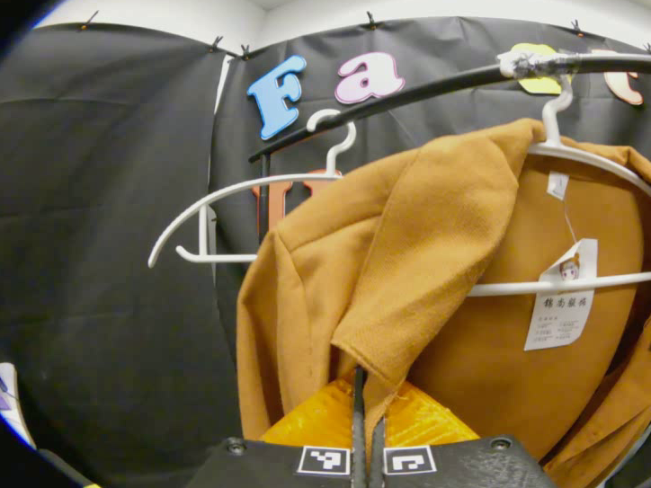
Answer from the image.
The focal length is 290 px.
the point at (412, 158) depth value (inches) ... 5.0
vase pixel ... no vase in view
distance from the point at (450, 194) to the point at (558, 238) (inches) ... 3.5
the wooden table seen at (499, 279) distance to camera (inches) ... not in the image
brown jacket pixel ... (415, 258)
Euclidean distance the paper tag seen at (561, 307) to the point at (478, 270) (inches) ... 3.5
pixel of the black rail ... (442, 83)
